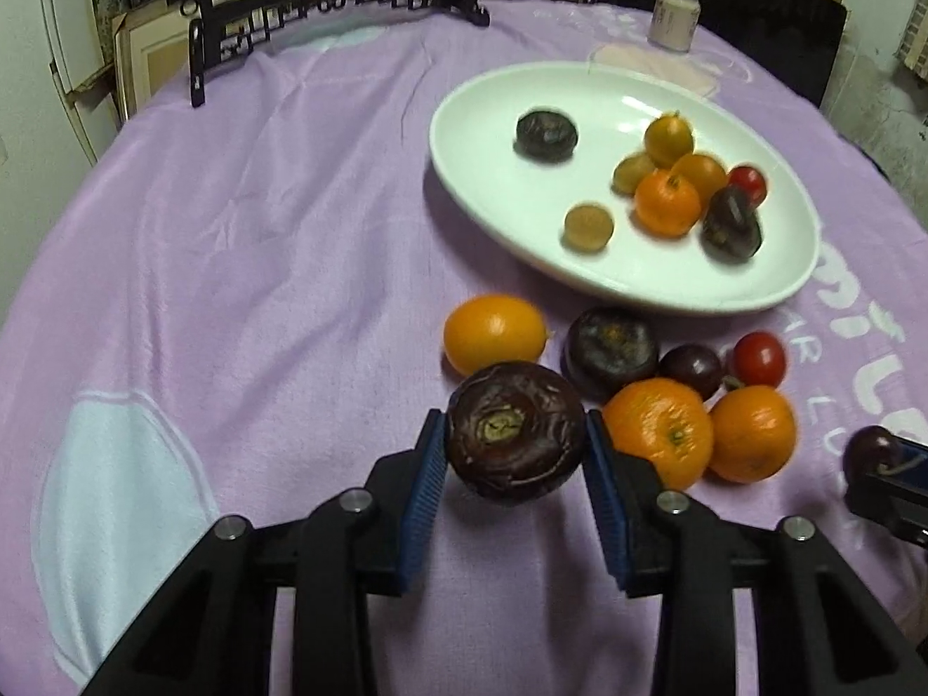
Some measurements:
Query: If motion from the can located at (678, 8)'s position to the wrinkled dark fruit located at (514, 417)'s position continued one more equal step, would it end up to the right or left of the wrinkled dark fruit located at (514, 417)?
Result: Left
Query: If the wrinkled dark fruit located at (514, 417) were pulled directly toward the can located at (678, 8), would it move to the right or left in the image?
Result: Right
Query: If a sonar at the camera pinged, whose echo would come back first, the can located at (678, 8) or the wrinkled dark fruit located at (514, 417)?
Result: The wrinkled dark fruit
